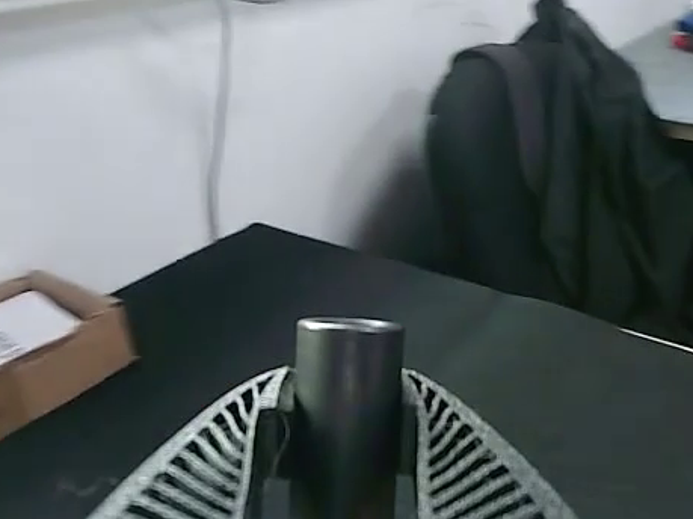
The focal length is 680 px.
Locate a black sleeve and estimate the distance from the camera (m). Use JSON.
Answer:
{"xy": [344, 433], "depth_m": 0.122}

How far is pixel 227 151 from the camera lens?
2.211ft

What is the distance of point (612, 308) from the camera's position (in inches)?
33.83

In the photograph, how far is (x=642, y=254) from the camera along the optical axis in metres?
0.857

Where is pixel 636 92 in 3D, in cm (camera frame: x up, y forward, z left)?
(20.1, 82.8, -35.0)

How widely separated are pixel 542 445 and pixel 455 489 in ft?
1.045

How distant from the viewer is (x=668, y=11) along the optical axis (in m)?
1.587

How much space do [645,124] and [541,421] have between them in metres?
0.558

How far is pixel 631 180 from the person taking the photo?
2.727 feet

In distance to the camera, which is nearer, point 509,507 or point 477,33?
point 509,507

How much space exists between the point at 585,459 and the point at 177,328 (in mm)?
319

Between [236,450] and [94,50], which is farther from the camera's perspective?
[94,50]

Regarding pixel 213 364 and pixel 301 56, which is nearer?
pixel 213 364

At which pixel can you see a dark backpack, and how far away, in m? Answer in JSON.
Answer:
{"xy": [551, 178], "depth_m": 0.781}

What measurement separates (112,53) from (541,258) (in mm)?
513

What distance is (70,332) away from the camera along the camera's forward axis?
48.1cm

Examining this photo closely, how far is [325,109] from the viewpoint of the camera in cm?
76.6

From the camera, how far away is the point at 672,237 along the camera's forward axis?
86.4 centimetres

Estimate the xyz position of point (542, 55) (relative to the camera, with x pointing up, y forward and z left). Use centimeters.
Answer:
(23.6, 79.5, -22.7)
